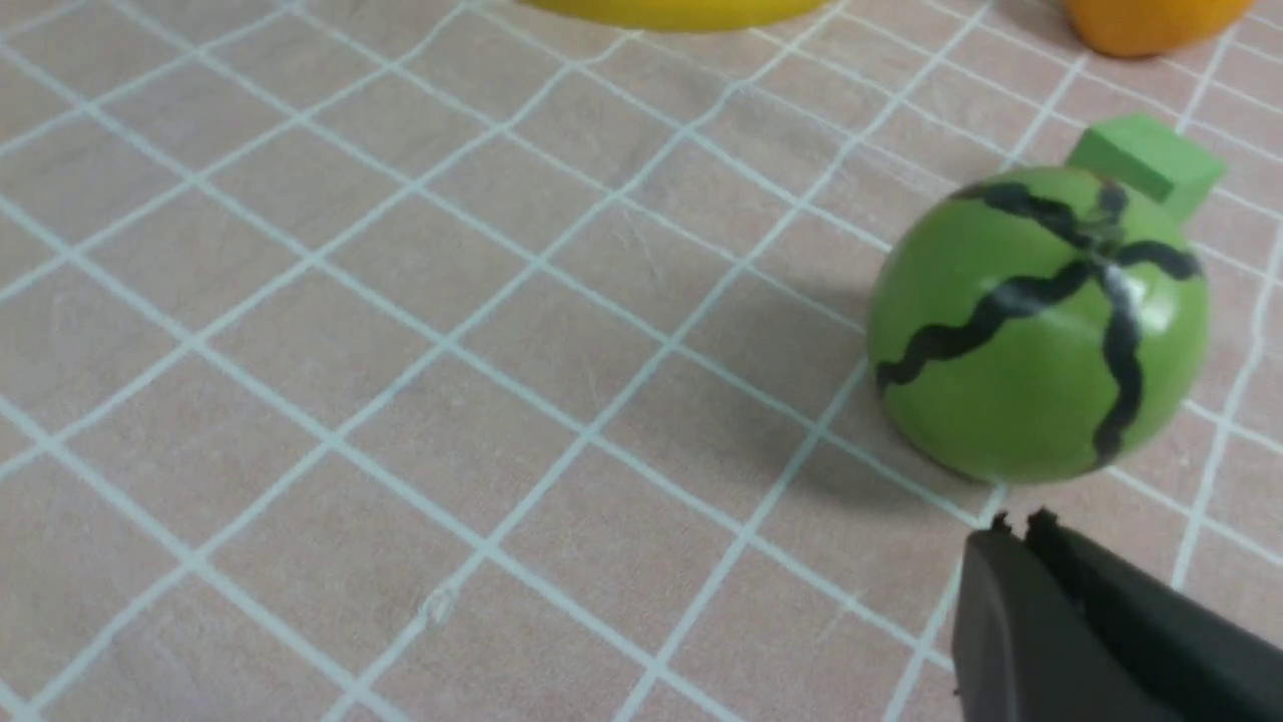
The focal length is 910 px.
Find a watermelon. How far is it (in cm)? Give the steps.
Location: (1039, 309)
Endpoints: (984, 182), (1092, 470)
Apparent size = sqrt((1092 - 984)^2 + (470 - 182)^2) = 308 px
Physical size ≈ 7.0 cm
Depth = focal length * physical size / apparent size = 910 * 7.0 / 308 = 20.7 cm
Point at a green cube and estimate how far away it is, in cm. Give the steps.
Location: (1129, 148)
Endpoints: (1086, 129), (1209, 192)
Apparent size = sqrt((1209 - 1086)^2 + (192 - 129)^2) = 138 px
Physical size ≈ 4.4 cm
Depth = focal length * physical size / apparent size = 910 * 4.4 / 138 = 29.0 cm
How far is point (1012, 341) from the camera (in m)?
0.19
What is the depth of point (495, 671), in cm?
19.5
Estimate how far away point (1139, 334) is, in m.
0.19
